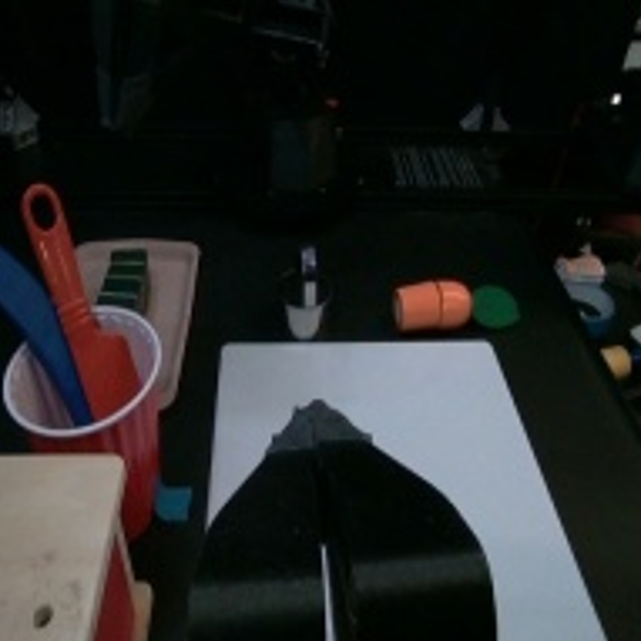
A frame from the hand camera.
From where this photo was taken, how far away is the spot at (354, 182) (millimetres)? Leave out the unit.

694

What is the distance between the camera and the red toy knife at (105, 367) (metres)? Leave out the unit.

0.354

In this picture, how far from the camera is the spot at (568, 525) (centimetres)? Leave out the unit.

37.9

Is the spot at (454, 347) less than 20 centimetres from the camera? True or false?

False

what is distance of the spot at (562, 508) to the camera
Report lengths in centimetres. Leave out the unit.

38.8

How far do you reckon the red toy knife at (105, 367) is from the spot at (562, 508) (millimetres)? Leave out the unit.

342

